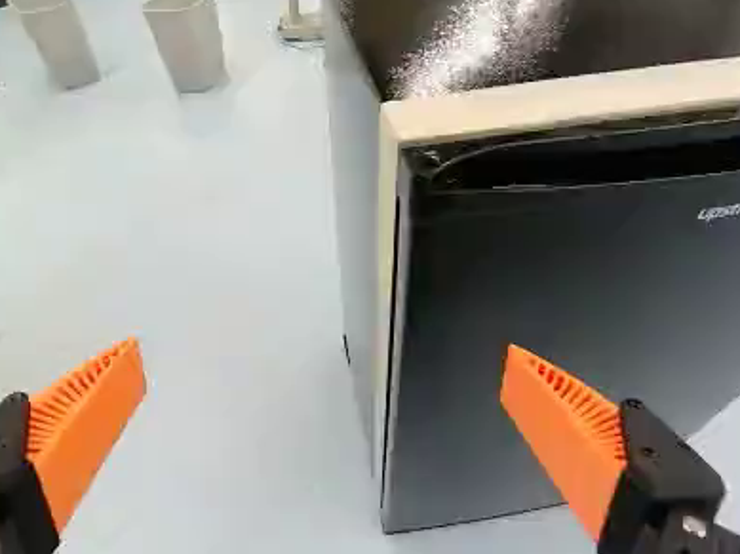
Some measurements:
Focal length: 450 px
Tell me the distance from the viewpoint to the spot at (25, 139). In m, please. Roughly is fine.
The camera is 1.82 metres from the spot at (25, 139).
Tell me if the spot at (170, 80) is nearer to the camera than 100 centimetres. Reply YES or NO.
NO
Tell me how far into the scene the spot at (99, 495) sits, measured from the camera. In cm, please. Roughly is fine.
Maybe 89 centimetres.
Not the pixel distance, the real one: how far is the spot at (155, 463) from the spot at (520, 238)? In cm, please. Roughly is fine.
About 93 centimetres, straight-line.
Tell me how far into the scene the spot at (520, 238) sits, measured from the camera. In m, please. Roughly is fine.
Around 0.32 metres.
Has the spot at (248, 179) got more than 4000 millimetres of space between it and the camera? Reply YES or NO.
NO
